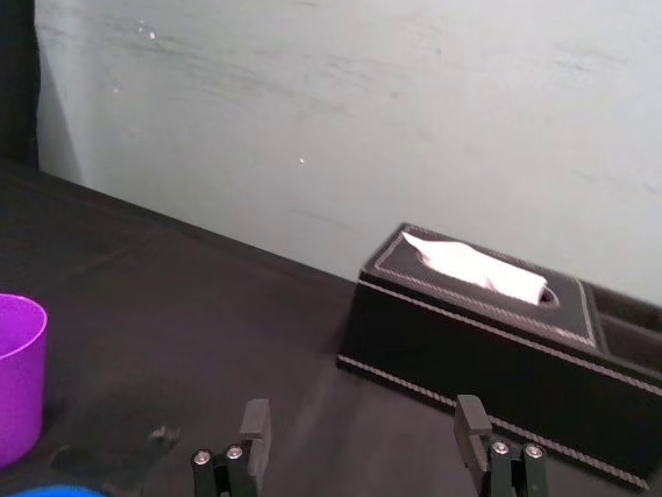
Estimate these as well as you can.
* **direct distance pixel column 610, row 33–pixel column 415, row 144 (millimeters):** 273
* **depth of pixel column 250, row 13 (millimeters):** 725
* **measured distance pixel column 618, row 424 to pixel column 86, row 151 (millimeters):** 1006
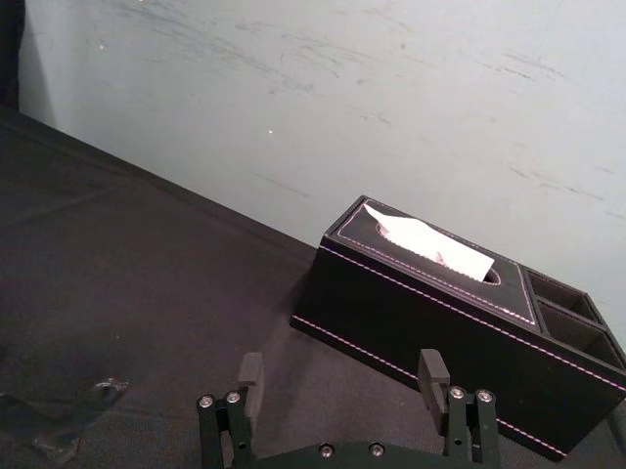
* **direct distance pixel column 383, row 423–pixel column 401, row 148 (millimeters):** 474
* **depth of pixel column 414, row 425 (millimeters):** 287
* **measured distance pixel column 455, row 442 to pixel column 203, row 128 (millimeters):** 736
